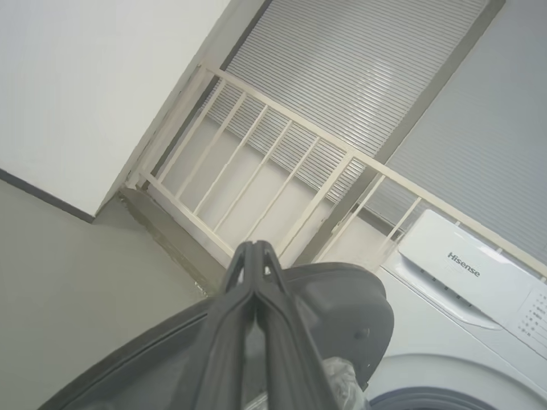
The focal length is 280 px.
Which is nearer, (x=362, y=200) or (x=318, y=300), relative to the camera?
(x=318, y=300)

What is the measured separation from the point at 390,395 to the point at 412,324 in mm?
125

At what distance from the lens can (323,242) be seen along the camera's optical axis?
1.259m

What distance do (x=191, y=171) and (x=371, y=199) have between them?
0.900 metres

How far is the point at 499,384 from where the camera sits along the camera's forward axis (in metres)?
0.395

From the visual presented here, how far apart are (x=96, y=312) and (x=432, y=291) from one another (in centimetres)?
93.0

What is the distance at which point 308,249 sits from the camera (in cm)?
127.3

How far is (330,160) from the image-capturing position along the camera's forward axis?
1279 millimetres

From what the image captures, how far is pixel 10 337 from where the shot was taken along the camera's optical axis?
635 millimetres

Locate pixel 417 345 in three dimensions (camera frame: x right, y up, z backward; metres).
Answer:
(0.216, -0.211, -0.425)

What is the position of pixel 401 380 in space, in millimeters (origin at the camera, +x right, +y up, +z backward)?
(202, -276, -443)

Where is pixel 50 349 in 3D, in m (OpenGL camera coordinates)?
(-0.566, -0.371, -0.672)

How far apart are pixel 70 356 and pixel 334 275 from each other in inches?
32.33

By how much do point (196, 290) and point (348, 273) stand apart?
1.178 m

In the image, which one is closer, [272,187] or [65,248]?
[65,248]

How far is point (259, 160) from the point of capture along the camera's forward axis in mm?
1366

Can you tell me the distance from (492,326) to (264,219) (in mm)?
987

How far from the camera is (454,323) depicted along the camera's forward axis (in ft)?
1.353

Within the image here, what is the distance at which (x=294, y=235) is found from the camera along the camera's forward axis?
1.233 meters

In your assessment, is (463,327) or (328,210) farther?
(328,210)

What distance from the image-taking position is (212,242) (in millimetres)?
1433

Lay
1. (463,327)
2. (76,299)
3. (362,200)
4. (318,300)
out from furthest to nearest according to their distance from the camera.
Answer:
(362,200), (76,299), (463,327), (318,300)

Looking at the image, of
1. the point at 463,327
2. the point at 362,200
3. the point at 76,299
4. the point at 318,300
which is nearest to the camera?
the point at 318,300
